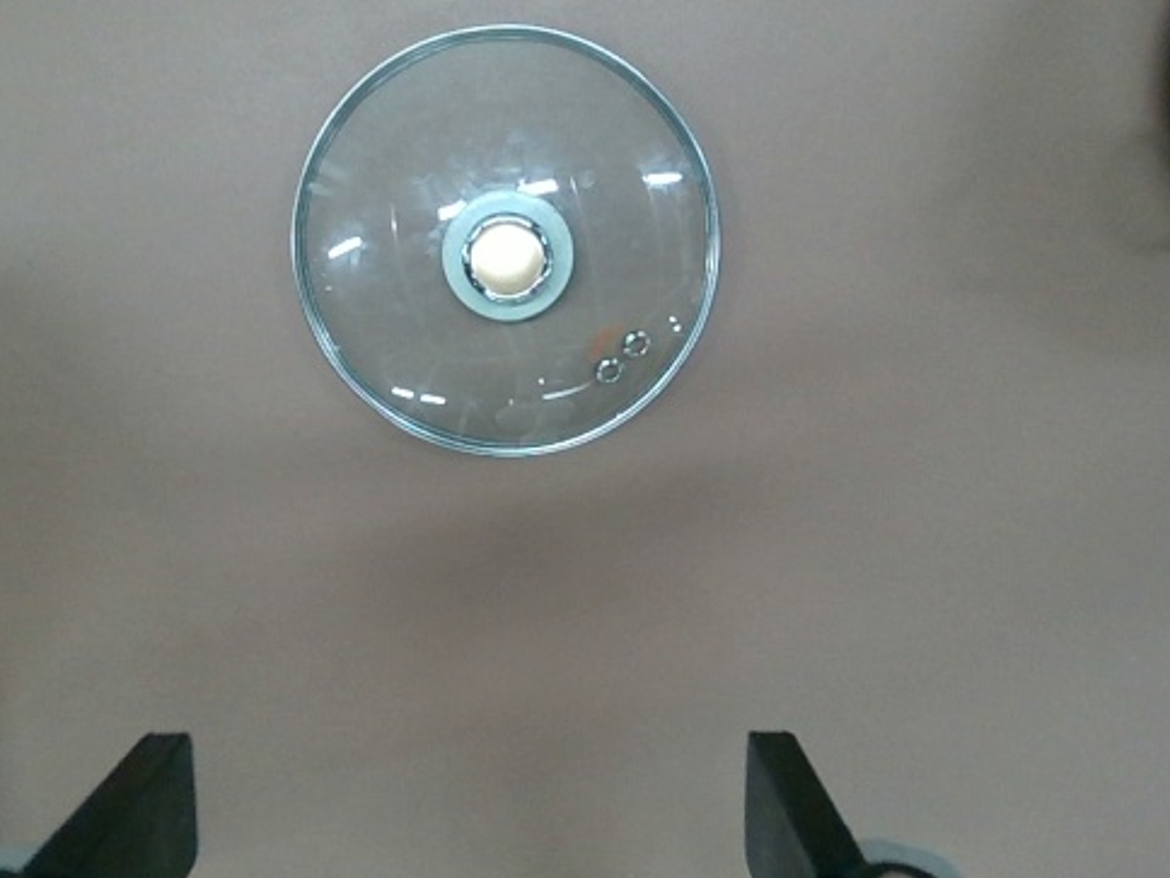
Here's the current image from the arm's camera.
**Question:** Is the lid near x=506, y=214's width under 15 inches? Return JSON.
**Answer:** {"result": true}

